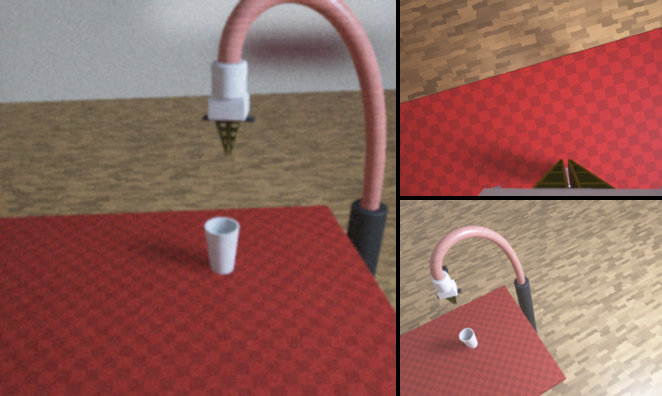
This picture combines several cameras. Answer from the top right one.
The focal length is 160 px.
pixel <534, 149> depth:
35.6 centimeters
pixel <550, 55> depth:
107.3 centimeters
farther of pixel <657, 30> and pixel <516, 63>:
pixel <516, 63>
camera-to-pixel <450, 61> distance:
117.2 centimeters
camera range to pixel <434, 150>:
39.1 centimeters
